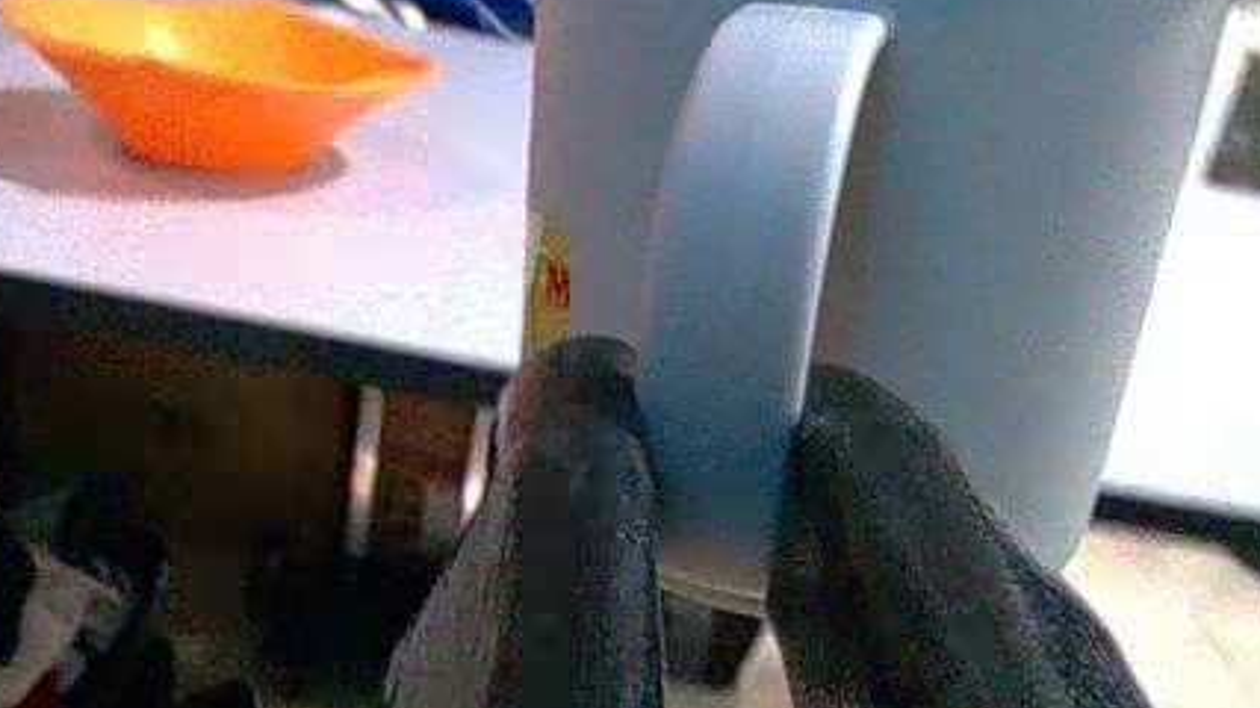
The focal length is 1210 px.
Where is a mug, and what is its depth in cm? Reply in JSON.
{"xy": [948, 63], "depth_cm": 10.4}
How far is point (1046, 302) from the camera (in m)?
0.117
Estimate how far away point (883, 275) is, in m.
0.113
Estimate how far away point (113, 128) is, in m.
0.532
